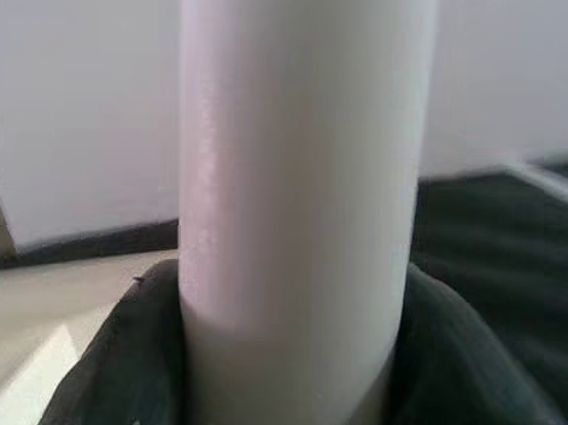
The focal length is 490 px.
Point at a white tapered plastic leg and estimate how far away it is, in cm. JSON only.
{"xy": [309, 48], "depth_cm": 5.7}
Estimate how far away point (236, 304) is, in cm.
6.4
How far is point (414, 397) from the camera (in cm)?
6.4
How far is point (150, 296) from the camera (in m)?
0.072
